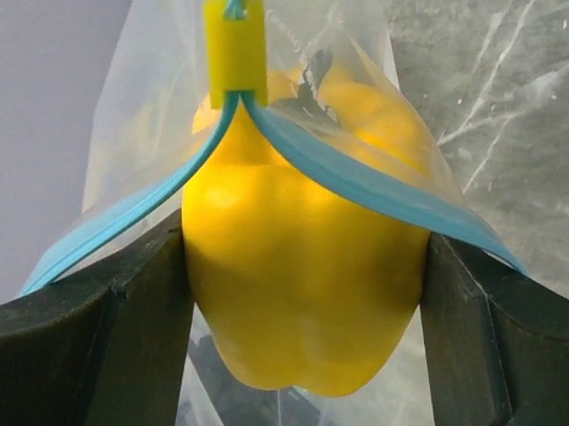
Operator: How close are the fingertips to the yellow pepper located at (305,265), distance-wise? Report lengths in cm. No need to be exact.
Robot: around 3cm
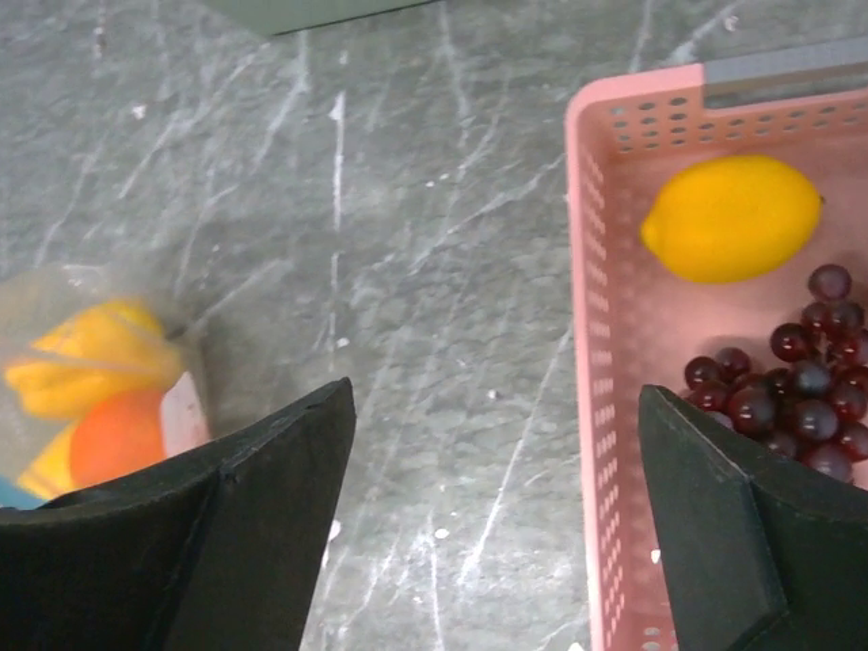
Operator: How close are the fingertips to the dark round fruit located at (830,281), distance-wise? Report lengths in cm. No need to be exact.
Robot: around 23cm
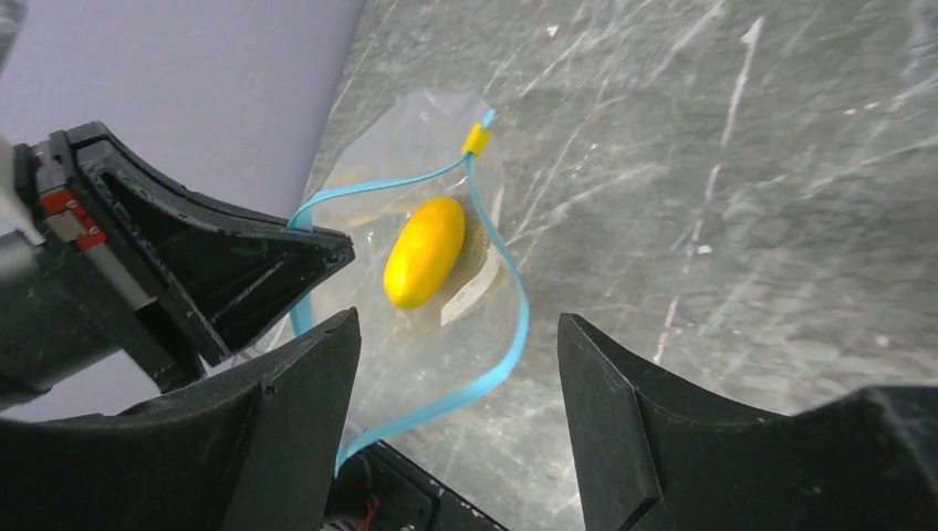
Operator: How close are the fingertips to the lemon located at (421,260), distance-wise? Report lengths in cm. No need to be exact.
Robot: around 26cm
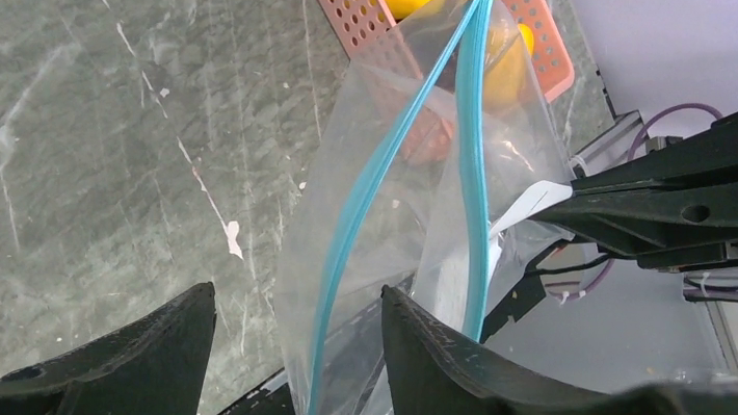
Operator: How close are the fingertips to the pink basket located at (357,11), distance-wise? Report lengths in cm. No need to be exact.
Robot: around 34cm
